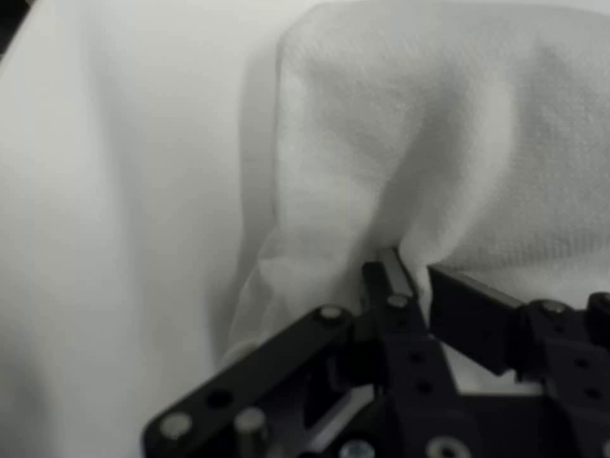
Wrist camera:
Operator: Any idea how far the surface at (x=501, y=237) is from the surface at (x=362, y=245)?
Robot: 1.8 in
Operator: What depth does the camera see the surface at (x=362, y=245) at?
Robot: 6.5 in
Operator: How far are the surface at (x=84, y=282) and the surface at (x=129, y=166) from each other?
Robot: 2.0 in
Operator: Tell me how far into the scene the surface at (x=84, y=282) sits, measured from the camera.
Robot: 7.3 in
